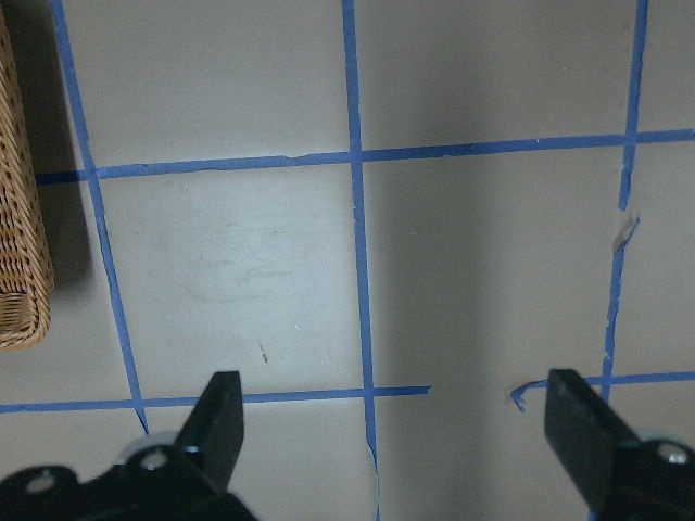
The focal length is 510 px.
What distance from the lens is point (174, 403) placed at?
0.516 meters

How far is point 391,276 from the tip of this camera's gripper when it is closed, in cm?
31.7

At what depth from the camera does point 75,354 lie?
1.644 feet

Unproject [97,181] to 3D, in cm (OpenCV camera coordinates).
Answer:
(-23.1, -6.8, 45.2)

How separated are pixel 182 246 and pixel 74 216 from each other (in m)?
0.101

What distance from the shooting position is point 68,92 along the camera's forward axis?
1.411 feet

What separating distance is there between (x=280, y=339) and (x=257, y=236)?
0.105m

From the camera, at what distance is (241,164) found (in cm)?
44.7

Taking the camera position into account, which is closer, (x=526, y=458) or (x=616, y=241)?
(x=616, y=241)

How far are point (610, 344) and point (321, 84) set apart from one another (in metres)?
0.366

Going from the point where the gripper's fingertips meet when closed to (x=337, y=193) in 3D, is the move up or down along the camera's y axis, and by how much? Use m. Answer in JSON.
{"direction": "up", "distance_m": 0.097}

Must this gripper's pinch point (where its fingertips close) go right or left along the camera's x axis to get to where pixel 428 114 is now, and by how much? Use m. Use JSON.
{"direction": "right", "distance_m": 0.050}

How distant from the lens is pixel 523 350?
496 millimetres

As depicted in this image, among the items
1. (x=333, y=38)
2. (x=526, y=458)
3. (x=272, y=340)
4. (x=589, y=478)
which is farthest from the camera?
(x=526, y=458)

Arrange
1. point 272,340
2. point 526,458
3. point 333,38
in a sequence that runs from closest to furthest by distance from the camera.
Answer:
point 333,38
point 272,340
point 526,458

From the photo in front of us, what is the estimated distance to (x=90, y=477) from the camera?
0.545m

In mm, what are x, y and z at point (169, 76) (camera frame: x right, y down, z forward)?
(-156, -153, 426)

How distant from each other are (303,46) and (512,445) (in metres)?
0.437

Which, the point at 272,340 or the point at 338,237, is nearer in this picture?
the point at 338,237

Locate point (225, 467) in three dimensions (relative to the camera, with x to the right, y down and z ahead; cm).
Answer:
(-3.3, 5.2, 12.7)

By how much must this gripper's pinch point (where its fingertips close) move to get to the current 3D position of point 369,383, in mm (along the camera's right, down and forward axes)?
(2, 87, 349)

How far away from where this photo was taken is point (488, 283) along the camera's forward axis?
1.563ft

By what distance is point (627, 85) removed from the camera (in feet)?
1.394

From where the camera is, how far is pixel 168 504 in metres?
0.083

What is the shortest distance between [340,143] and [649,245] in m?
0.297

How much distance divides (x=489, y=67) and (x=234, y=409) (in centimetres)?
37.7

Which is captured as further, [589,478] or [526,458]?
[526,458]
